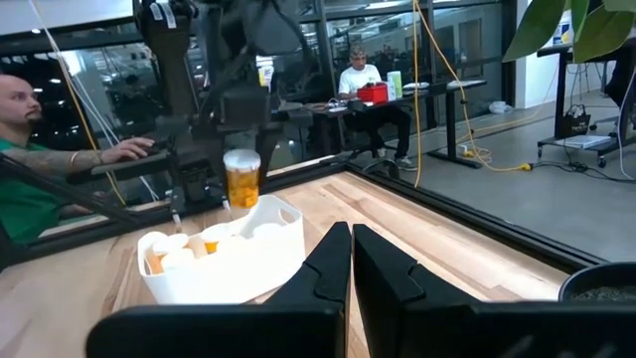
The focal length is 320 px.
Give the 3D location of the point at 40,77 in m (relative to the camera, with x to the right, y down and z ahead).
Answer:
(-2.534, -0.921, 2.856)

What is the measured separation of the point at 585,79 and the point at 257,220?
13.291ft

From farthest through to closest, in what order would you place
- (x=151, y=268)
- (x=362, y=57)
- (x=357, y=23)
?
1. (x=357, y=23)
2. (x=362, y=57)
3. (x=151, y=268)

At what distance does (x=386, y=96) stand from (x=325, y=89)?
1.168 meters

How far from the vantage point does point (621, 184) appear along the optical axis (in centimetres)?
218.5

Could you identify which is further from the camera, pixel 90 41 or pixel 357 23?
pixel 357 23

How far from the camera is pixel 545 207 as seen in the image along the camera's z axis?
208.3cm

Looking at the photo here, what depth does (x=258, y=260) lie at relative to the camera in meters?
0.386

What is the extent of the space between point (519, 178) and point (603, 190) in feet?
1.752

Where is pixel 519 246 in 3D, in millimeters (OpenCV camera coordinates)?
(248, 83, 402)

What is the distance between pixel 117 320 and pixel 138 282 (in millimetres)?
536

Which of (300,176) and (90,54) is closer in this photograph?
(300,176)

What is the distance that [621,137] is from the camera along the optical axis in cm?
246.6

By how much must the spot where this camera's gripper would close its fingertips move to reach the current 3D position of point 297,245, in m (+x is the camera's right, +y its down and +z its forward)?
(-0.042, 0.063, 0.295)

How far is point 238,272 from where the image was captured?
378mm

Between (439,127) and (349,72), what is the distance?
147.8 centimetres

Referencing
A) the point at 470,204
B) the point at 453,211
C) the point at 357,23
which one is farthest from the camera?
the point at 357,23

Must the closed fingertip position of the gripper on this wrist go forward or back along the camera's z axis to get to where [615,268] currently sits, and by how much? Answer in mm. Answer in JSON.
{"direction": "forward", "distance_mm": 111}

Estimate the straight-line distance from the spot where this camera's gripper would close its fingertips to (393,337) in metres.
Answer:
0.047

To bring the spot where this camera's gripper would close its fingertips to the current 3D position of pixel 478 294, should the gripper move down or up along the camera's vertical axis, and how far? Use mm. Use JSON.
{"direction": "down", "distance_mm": 104}

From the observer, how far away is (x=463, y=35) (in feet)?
13.055

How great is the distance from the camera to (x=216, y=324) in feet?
0.115

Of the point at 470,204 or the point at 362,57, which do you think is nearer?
the point at 470,204

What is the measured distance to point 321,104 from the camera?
106.38 inches

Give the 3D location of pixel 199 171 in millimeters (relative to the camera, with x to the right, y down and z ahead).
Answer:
(-273, -18, 712)

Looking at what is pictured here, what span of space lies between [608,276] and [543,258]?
0.544 ft

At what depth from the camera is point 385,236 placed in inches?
19.34
